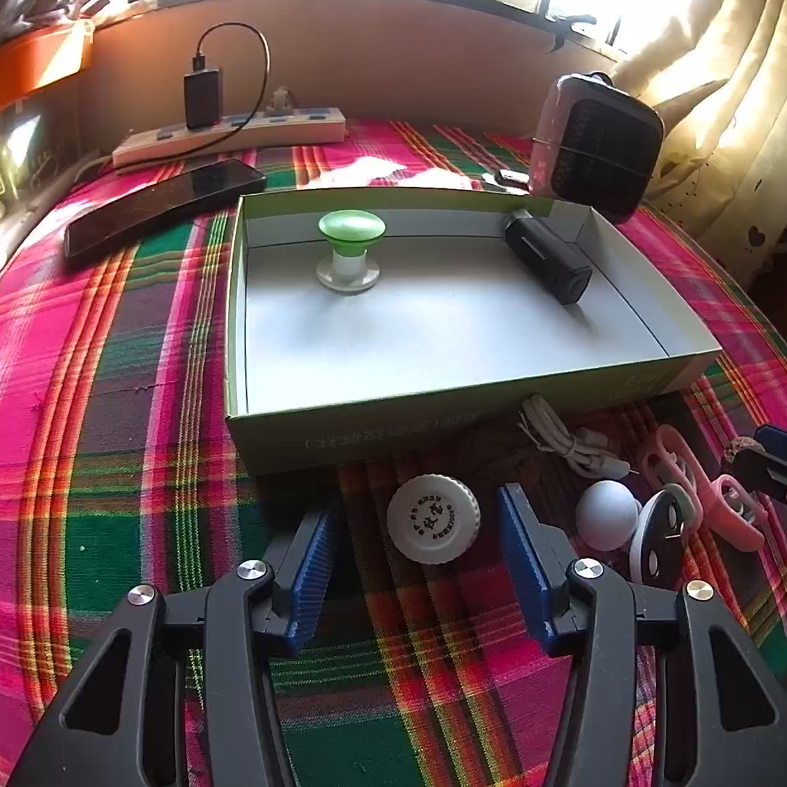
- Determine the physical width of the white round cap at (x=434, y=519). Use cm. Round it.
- Approx. 3 centimeters.
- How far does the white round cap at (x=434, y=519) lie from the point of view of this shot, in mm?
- Approx. 110 millimeters.
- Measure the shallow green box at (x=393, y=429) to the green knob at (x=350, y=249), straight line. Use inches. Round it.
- Approx. 4 inches.
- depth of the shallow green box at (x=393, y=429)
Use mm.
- Approx. 124 millimeters.
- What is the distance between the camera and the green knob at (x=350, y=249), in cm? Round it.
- Approx. 17 centimeters.
